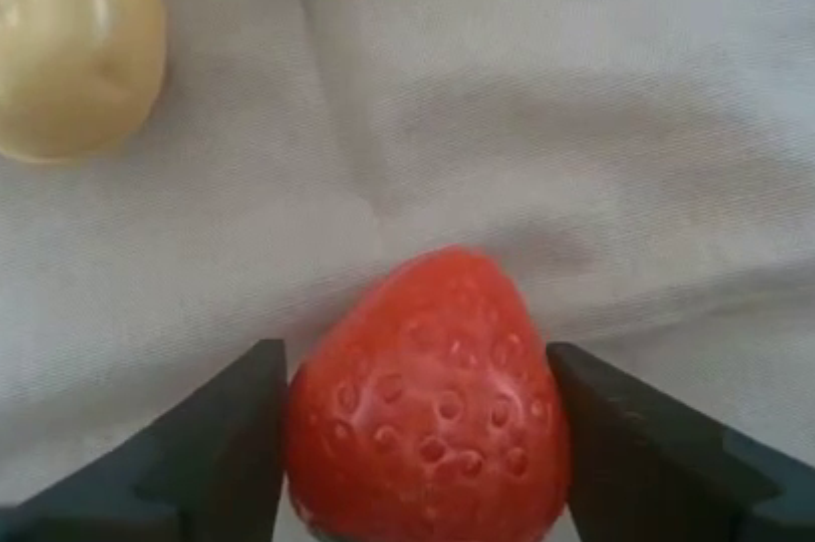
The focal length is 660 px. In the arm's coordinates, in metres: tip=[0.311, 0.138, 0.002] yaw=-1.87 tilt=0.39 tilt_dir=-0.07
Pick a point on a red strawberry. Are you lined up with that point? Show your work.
Red strawberry: at (424, 418)
Where the gripper would land: (428, 377)
Gap right in the image ≈ 0.000 m
Gap up in the image ≈ -0.002 m
Image right, in the arm's axes = (cos(yaw), sin(yaw)) = (cos(-1.87), sin(-1.87)) = (-0.295, -0.956)
Image up, in the arm's axes = (-sin(yaw), cos(yaw)) = (0.956, -0.295)
Move = gap right · image right + gap up · image up = 0.000 · (-0.295, -0.956) + (-0.002) · (0.956, -0.295) = (-0.002, 0.001) m
Target = tip + move = (0.311, 0.138) + (-0.002, 0.001) = (0.309, 0.139) m
Length of the move = √((-0.002)² + 0.001²) = 0.002 m
Lined up (within 0.02 m)? 0.002 < 0.02, so yes
